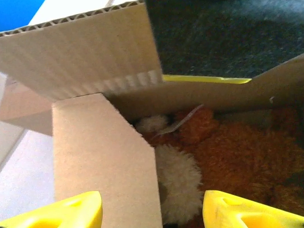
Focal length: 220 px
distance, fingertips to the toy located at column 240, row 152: 14.2 centimetres
